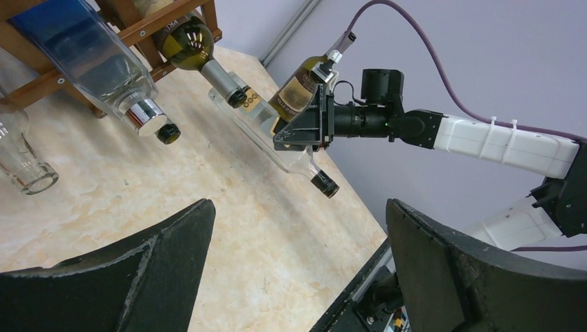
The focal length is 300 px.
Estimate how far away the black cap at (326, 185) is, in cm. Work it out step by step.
Real span ≈ 4.6 cm
Edge pixels: (316, 175), (334, 193)
Span in pixels = √((334 - 316)² + (193 - 175)²) = 25 px
Distance = focal length · real span / span in pixels = 300 · 4.6 / 25 = 55.2 cm
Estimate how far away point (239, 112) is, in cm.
51.7
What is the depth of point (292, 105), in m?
0.697
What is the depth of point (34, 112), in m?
0.374
